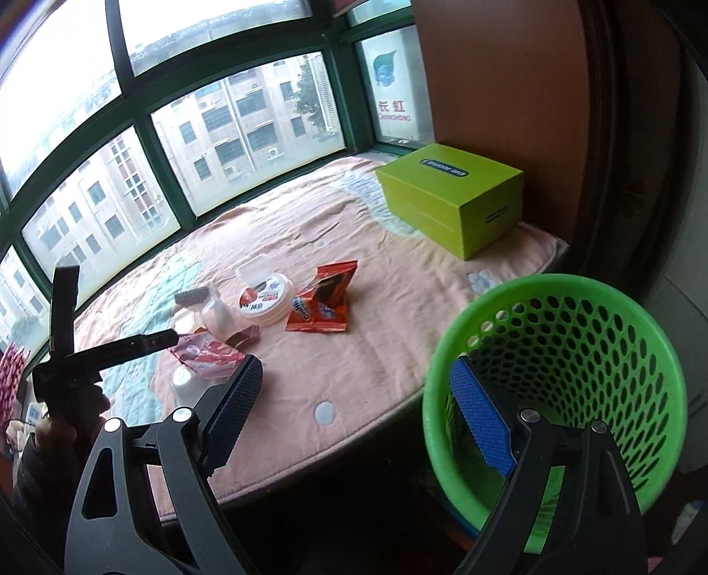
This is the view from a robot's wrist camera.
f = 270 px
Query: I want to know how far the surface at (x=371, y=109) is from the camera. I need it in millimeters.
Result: The depth is 791mm.
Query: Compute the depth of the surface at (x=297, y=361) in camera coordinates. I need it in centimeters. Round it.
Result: It's roughly 30cm from the lens.
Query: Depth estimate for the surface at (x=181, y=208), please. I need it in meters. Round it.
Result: Estimated at 0.67m.
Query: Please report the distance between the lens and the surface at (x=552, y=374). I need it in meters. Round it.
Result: The depth is 0.30m.
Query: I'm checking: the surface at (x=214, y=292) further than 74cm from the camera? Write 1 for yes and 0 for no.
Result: 0
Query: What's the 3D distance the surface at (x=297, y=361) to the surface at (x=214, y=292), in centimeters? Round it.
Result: Estimated: 18cm.
